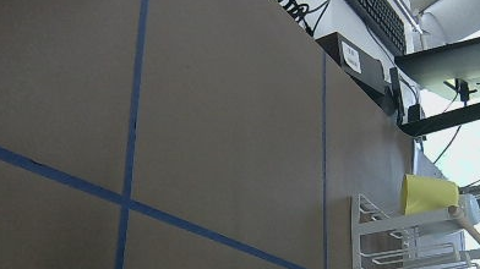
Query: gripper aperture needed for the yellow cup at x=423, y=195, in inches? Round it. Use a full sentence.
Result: In reality, the yellow cup at x=423, y=195 is 2 inches wide.
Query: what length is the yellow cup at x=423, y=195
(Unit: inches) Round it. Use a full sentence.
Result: The length of the yellow cup at x=423, y=195 is about 4 inches.
